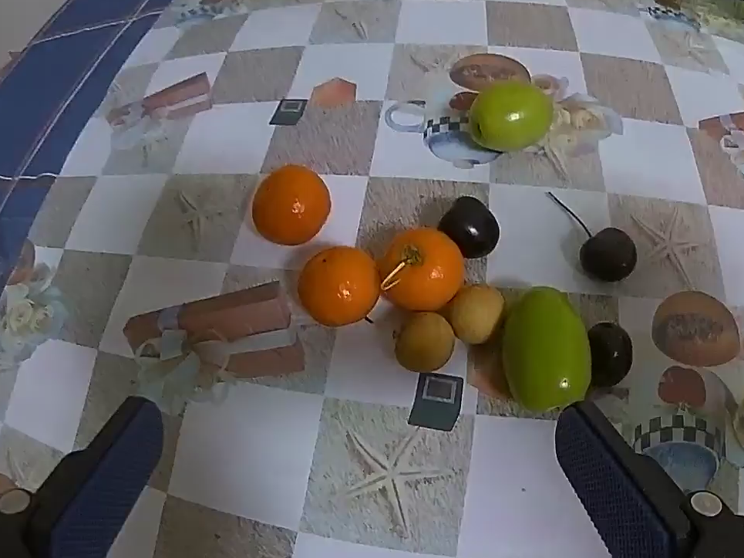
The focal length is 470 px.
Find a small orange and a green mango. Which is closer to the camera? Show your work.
Small orange: pixel (293, 197), depth ≈ 21.9 cm
Green mango: pixel (546, 350), depth ≈ 16.5 cm
Comparison: 16.5 < 21.9
Answer: green mango
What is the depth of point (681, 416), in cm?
16.5
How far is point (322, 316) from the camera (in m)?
0.198
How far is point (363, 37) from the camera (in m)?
0.319
